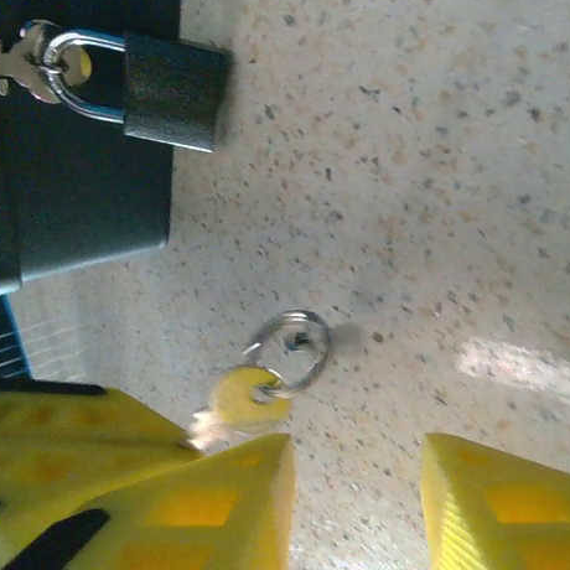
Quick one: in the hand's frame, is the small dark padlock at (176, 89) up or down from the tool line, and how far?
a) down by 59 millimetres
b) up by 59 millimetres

b) up by 59 millimetres

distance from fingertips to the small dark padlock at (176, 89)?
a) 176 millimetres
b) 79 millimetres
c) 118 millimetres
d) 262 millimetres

c) 118 millimetres

